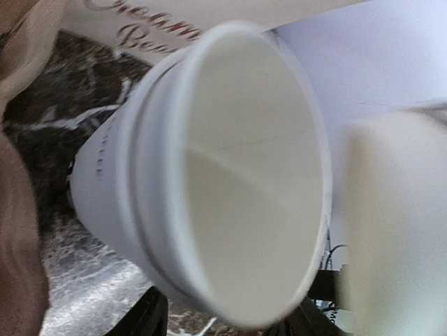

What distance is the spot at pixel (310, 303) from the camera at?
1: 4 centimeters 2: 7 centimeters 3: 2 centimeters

2

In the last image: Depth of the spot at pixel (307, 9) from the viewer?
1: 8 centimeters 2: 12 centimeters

2

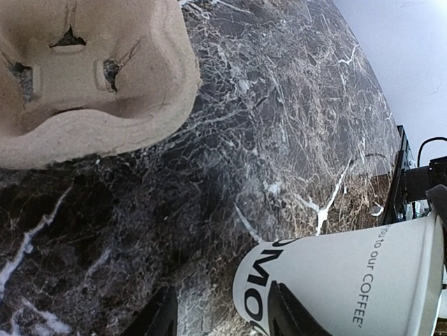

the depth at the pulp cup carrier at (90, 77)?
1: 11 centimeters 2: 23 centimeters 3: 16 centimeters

1

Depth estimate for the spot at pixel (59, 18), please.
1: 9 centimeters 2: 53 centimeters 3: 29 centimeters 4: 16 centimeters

1

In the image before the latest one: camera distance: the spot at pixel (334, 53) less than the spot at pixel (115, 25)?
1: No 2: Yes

1

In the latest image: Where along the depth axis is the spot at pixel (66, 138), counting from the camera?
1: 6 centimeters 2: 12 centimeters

1

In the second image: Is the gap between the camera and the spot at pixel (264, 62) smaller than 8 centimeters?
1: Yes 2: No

2

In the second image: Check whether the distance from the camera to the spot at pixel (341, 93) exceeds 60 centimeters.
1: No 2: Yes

1

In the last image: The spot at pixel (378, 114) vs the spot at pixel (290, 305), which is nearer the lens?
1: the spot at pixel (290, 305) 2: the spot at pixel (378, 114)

1

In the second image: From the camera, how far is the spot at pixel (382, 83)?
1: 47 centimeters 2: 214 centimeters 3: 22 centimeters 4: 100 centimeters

1

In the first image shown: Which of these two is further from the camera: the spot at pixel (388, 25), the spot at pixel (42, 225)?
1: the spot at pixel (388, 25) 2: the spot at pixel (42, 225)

1

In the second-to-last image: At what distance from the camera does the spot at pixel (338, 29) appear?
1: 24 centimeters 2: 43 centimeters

2

